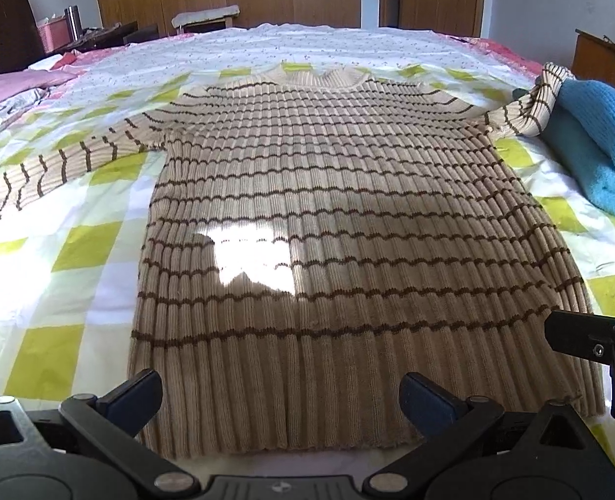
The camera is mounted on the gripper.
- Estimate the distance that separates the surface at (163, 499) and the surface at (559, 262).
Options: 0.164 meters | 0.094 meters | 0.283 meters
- 0.283 meters
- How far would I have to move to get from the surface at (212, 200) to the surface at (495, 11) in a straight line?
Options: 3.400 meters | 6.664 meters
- 3.400 meters
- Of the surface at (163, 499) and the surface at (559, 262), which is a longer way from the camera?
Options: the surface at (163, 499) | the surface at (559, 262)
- the surface at (559, 262)
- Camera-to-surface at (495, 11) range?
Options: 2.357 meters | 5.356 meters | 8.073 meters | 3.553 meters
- 2.357 meters
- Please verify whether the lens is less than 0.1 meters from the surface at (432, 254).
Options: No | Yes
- No
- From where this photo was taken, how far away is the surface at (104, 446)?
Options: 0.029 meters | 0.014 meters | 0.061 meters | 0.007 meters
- 0.061 meters
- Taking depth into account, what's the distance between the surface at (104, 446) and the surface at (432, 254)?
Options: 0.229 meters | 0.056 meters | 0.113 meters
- 0.229 meters
